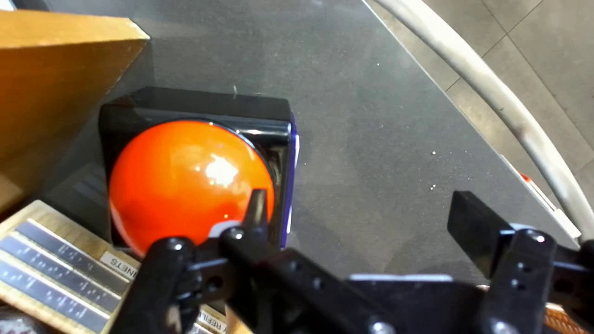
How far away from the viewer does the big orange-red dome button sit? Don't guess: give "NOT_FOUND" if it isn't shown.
0.166m

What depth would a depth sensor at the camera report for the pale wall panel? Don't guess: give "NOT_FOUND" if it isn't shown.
NOT_FOUND

